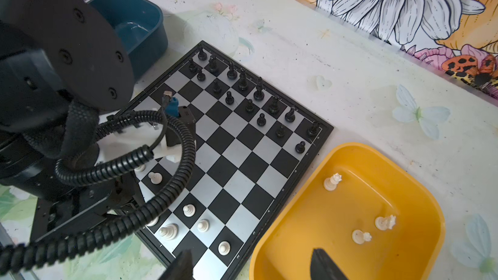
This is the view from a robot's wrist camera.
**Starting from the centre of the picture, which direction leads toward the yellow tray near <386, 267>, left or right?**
Right.

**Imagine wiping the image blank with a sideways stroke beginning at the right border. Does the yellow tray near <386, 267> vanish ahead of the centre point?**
Yes.

